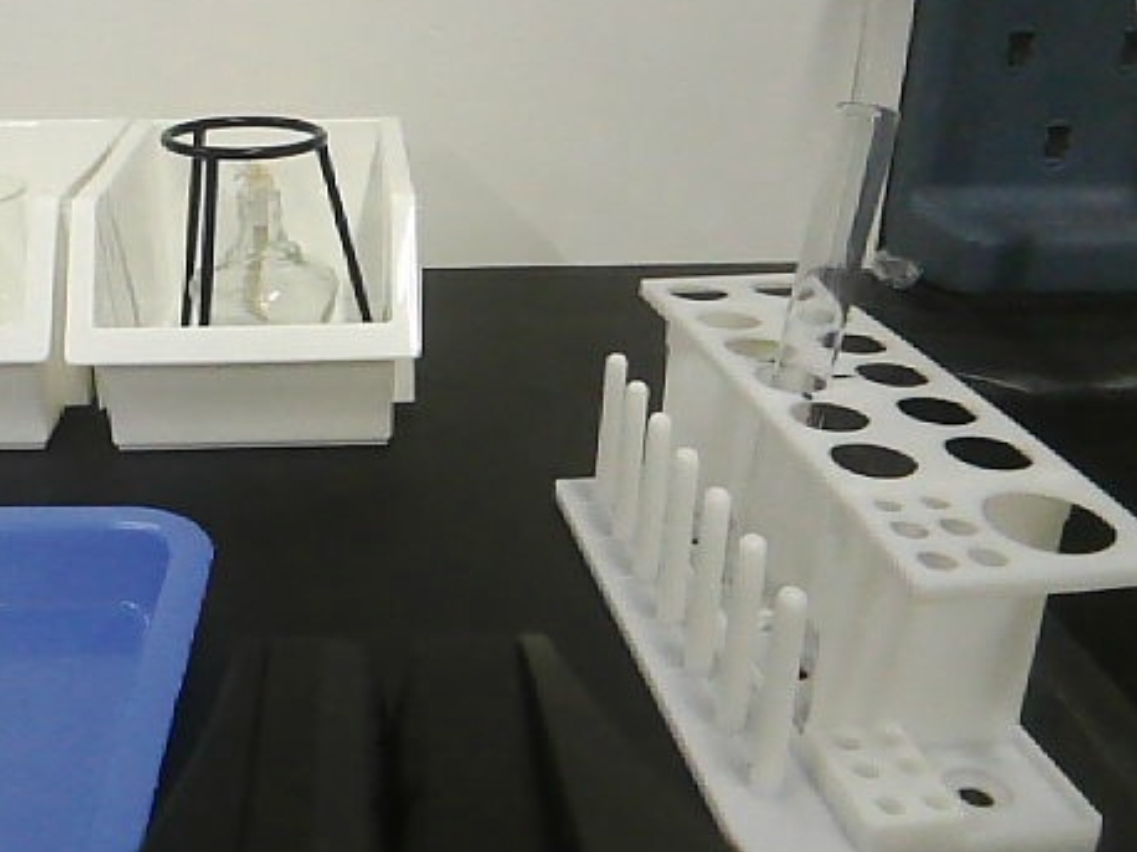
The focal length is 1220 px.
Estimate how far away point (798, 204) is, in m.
0.808
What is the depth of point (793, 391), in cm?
39.1
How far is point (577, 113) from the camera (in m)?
0.781
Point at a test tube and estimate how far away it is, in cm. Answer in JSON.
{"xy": [867, 127], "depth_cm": 35.3}
